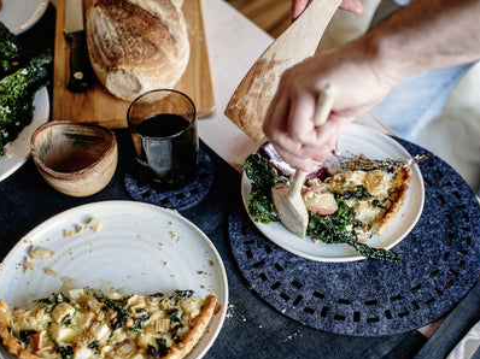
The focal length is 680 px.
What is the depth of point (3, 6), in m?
1.067
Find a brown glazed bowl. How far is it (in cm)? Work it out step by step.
Position in the image: (75, 156)
Edges: (30, 141), (115, 169)
Span in pixels = √((115 − 30)² + (169 − 141)²) = 89 px
Physical span ≈ 11.1 cm
Depth = focal length × physical span / span in pixels = 680 × 11.1 / 89 = 84.8 cm
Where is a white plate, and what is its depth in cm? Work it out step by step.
Position in the image: (388, 237)
Edges: (287, 249), (410, 156)
Span in pixels = √((410 − 287)² + (249 − 156)²) = 154 px
Physical span ≈ 19.6 cm
Depth = focal length × physical span / span in pixels = 680 × 19.6 / 154 = 86.5 cm
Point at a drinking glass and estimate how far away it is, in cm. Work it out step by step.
Position in the image: (164, 139)
Edges: (158, 89), (170, 189)
Span in pixels = √((170 − 158)² + (189 − 89)²) = 101 px
Physical span ≈ 12.7 cm
Depth = focal length × physical span / span in pixels = 680 × 12.7 / 101 = 85.5 cm
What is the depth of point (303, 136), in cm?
67.7
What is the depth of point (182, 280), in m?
0.803
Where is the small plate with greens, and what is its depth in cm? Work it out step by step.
Position in the image: (335, 223)
Edges: (249, 213), (422, 196)
Span in pixels = √((422 − 249)² + (213 − 196)²) = 174 px
Physical span ≈ 21.6 cm
Depth = focal length × physical span / span in pixels = 680 × 21.6 / 174 = 84.4 cm
